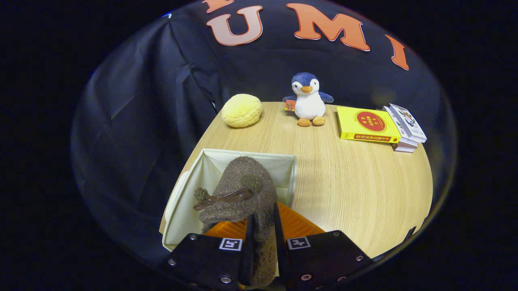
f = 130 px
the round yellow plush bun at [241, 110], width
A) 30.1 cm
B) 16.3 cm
B) 16.3 cm

